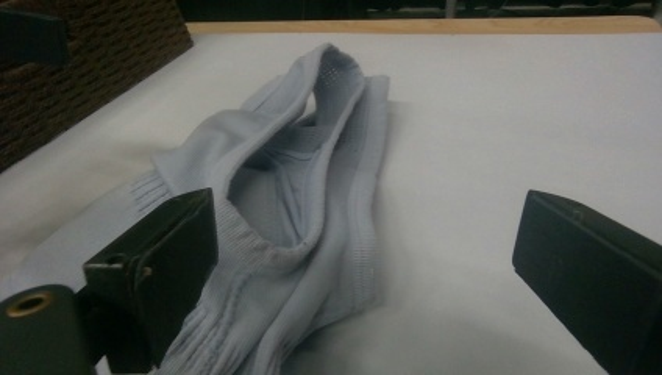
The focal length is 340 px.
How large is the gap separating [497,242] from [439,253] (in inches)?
1.26

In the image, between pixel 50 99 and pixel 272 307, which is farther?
pixel 50 99

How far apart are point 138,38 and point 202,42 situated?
98mm

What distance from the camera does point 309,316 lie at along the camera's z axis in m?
0.147

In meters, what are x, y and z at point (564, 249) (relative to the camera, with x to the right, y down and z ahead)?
(0.052, 0.014, 0.075)

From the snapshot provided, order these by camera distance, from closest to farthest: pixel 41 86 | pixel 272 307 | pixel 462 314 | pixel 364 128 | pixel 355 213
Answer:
pixel 272 307
pixel 462 314
pixel 355 213
pixel 364 128
pixel 41 86

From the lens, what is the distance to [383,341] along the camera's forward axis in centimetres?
16.1

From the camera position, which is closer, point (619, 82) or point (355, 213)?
point (355, 213)

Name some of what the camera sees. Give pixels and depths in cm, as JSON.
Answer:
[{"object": "ribbed hem", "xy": [258, 250], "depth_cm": 13.5}]

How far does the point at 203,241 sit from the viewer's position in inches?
3.16

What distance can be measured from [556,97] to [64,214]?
1.325ft

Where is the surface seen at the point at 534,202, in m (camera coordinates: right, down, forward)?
(0.050, 0.004, 0.082)

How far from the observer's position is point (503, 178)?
0.218 metres

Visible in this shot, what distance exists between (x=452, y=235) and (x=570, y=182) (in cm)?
8.4

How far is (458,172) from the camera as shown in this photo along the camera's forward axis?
0.229m

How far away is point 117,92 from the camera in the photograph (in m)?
0.412

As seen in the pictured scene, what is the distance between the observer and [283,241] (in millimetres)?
172

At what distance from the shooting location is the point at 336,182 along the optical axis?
8.20 inches
